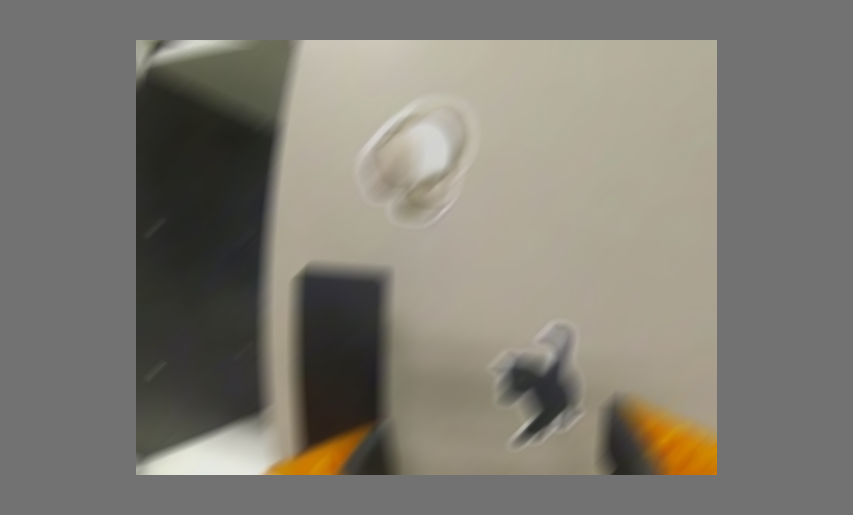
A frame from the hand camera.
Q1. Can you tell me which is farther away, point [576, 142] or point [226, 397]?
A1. point [226, 397]

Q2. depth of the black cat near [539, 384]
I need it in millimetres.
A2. 215

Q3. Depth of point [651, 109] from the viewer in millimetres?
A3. 210

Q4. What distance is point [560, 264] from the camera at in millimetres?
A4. 215

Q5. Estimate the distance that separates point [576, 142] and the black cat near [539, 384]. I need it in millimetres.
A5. 135

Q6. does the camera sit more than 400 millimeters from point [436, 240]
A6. No.

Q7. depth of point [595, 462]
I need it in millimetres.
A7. 210

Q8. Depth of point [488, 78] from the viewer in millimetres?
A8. 219

